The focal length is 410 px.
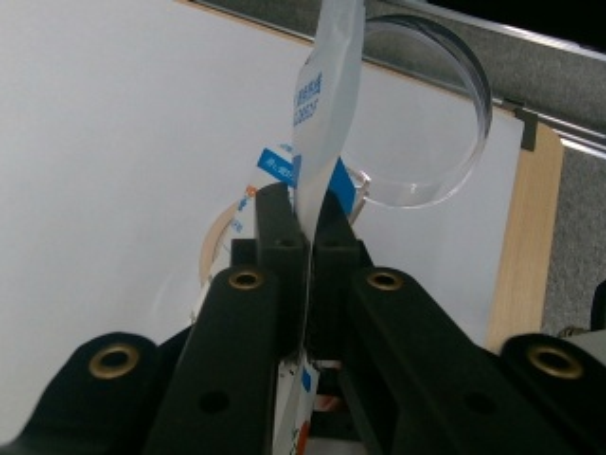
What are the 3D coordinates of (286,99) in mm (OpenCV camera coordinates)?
(-15, -110, 355)

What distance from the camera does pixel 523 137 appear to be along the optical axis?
14.99 inches

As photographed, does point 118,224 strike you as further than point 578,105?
No

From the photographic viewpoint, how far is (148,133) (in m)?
0.323

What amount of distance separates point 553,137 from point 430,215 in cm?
16.4

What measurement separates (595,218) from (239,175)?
1.140 metres

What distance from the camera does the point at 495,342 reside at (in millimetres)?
298

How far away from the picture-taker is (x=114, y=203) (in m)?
0.295

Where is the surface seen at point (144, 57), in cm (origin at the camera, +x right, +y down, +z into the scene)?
(-14.2, -15.2, 35.5)

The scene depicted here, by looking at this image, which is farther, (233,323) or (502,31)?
(502,31)

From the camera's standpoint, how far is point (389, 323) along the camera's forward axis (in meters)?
0.068

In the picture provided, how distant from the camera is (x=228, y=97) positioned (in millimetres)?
348

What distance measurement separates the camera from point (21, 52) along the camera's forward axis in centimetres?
34.1

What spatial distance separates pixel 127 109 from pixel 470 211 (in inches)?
11.37

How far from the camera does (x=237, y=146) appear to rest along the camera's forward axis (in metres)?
0.329

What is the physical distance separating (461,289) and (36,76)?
0.384 meters

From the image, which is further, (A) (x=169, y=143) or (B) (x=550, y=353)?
(A) (x=169, y=143)
